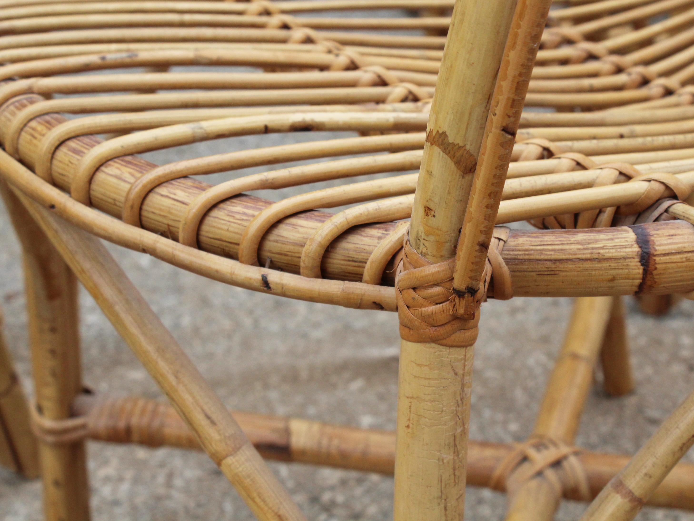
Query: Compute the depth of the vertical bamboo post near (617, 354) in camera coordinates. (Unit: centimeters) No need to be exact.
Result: Estimated at 105cm.
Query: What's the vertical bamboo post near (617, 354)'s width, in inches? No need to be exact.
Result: Looks like 1in.
